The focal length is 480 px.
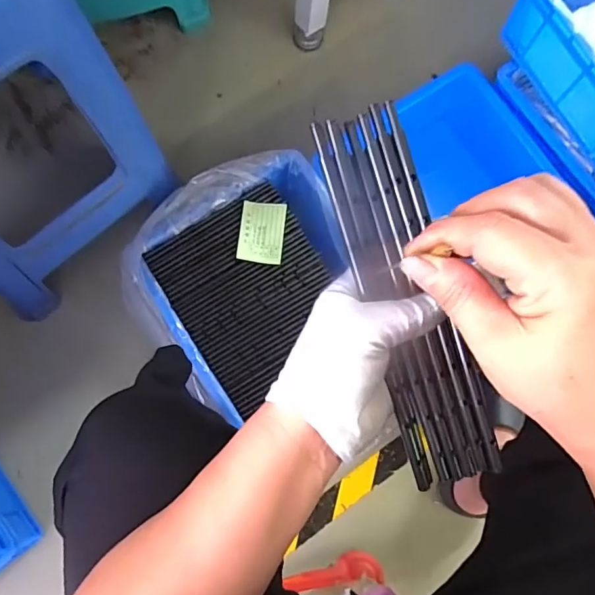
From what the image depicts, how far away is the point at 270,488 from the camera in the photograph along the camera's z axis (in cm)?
24.3

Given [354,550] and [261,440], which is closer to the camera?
[261,440]

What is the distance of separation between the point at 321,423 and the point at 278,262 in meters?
0.48

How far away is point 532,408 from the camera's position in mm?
231

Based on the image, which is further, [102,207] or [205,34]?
[205,34]

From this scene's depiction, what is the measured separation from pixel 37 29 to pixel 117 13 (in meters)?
0.43

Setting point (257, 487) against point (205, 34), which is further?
point (205, 34)

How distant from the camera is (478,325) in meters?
0.23

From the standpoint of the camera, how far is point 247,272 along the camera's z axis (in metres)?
0.71

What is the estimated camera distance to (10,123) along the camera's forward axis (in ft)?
2.81

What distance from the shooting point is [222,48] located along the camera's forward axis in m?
0.95

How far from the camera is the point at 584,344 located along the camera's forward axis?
0.21m

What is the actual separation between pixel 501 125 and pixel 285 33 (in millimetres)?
415

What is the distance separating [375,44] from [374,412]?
874mm

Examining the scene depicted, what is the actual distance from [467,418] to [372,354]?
89mm

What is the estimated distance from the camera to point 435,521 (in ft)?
2.35

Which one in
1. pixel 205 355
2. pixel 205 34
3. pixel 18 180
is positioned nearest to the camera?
pixel 205 355

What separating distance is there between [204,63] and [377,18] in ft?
1.10

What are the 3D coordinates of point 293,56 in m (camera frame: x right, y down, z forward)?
(-0.014, -0.414, 0.937)

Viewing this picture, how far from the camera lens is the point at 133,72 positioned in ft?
3.02

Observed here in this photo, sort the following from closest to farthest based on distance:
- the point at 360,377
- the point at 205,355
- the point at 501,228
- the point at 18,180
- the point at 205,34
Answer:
the point at 501,228 → the point at 360,377 → the point at 205,355 → the point at 18,180 → the point at 205,34

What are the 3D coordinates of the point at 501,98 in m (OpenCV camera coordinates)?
(0.317, -0.300, 0.849)

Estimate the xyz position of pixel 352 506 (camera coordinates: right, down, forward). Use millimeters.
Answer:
(86, 338, 726)
